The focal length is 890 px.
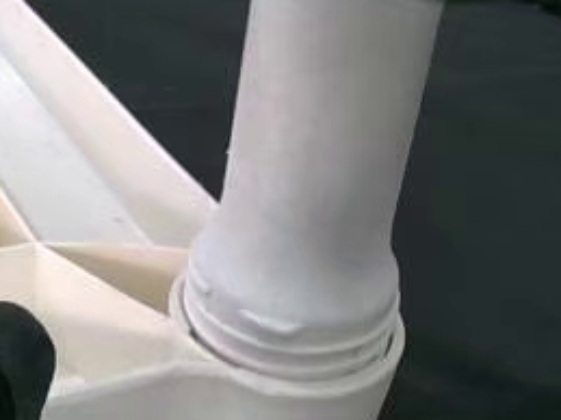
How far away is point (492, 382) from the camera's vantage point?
0.251m

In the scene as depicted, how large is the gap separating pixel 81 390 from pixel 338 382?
0.187 ft

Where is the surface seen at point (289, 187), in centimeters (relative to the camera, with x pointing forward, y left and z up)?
(18.2, -0.2, 0.5)

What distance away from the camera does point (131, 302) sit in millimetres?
205

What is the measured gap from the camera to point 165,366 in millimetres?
190

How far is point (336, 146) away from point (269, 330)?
4.5cm

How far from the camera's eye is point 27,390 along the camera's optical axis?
3.50 inches

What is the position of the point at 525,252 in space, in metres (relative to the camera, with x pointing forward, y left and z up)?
(0.323, -0.090, -0.016)

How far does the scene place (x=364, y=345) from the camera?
0.200m

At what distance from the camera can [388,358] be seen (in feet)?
0.683

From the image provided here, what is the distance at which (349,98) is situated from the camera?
6.69 inches

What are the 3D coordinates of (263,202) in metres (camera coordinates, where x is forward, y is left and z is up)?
(0.186, 0.004, 0.002)

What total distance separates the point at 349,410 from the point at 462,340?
7.7 cm

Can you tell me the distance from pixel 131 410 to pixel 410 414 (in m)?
0.082

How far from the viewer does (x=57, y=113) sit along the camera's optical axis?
0.320 m

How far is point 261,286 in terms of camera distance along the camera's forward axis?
0.631 feet

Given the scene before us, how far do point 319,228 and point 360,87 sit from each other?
0.108 feet
